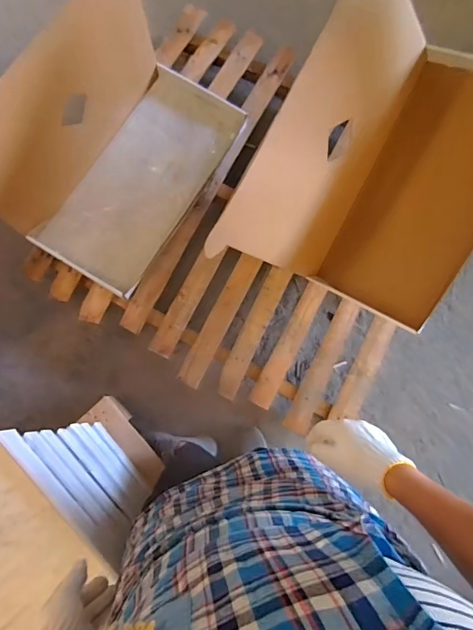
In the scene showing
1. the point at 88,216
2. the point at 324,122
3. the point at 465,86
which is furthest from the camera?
the point at 88,216

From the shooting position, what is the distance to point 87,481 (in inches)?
32.60

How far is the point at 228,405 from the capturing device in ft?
3.90

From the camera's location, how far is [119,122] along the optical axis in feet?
4.04

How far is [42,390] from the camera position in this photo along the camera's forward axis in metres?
1.26

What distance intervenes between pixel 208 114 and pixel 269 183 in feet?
1.69

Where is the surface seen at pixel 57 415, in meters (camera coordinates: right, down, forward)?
(-0.519, 0.290, 1.269)

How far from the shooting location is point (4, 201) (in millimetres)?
1044

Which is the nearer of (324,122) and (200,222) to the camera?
(324,122)

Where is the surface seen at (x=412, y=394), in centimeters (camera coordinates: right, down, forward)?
(52.9, 23.9, 131.3)

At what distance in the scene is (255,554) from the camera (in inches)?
11.18

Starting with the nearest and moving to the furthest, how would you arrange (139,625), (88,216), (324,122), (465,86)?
(139,625) → (324,122) → (465,86) → (88,216)

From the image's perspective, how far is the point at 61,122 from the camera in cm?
104.9

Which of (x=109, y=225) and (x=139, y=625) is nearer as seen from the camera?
(x=139, y=625)

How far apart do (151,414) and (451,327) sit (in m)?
0.93

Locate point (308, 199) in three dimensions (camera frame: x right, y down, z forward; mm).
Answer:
(167, -271, 1002)

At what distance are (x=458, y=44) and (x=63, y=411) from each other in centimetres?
197.4

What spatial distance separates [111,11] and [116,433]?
1.01 meters

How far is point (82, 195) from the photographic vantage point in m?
1.21

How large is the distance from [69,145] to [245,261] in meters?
0.55

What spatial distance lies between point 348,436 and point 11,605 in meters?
0.57

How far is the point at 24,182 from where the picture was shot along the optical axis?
106.3 cm
